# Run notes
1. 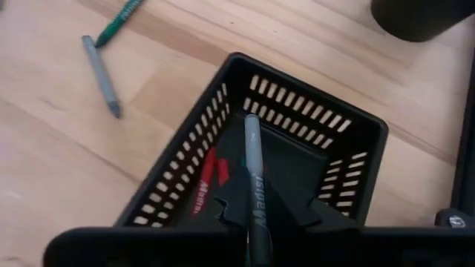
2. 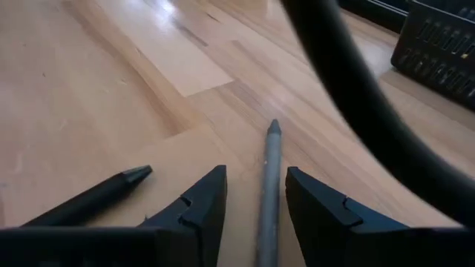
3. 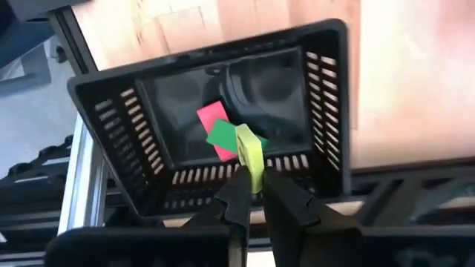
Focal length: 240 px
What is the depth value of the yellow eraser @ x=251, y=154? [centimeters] 10.1 cm
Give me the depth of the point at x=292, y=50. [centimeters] 16.3 cm
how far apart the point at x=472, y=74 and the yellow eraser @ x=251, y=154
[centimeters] 17.3 cm
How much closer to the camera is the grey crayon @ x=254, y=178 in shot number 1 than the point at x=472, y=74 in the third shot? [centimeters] 6.7 cm
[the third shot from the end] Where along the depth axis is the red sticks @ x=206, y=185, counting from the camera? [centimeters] 17.0 cm
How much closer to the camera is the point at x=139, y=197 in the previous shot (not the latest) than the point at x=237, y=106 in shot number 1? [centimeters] 8.7 cm
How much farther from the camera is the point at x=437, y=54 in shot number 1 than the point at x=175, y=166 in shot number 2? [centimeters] 13.4 cm
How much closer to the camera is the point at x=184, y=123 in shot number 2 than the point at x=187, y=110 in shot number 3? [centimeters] 4.7 cm
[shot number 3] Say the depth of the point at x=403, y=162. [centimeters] 19.8 cm
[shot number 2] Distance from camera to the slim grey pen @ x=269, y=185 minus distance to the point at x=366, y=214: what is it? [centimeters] 5.1 cm
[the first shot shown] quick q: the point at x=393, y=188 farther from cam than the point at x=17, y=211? Yes
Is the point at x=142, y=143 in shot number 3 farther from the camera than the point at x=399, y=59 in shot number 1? No
